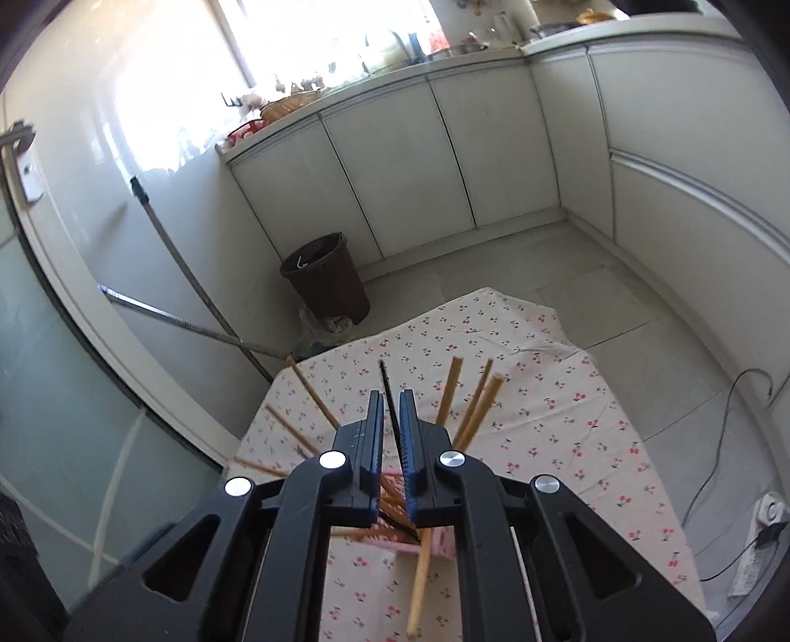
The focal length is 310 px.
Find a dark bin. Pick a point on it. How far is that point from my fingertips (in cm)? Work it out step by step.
Where the fingertips would meet: at (392, 410), depth ≈ 12.9 cm
Dark bin: at (319, 270), depth ≈ 95.1 cm
Forward = object depth − fingertip depth = 95.1 − 12.9 = 82.2 cm
Right of the fingertips ≈ -22.7 cm
Down from the fingertips ≈ -21.5 cm
Distance = √(forward² + right² + down²) = √(82.2² + (-22.7)² + (-21.5)²) = 87.9 cm
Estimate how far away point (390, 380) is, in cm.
47.9
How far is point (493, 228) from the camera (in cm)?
118.1
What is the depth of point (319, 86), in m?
1.22
